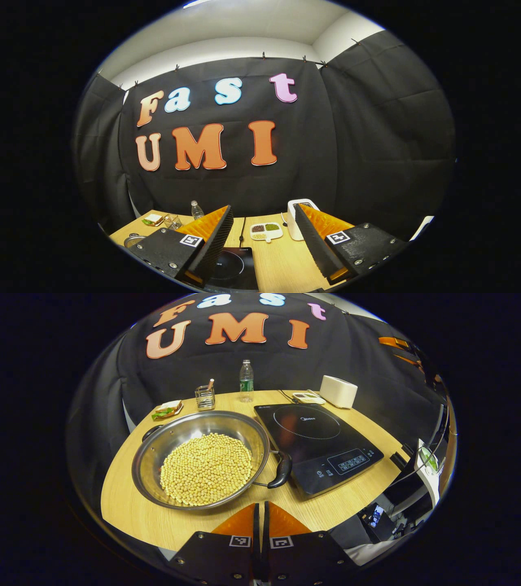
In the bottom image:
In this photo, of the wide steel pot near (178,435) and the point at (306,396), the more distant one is the point at (306,396).
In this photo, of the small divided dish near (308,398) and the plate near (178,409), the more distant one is the small divided dish.
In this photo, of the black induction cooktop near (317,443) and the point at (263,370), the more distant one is the point at (263,370).
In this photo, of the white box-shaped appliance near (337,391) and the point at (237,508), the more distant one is the white box-shaped appliance near (337,391).
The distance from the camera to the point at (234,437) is 0.31 m.
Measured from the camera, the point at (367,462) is 0.21 m away.
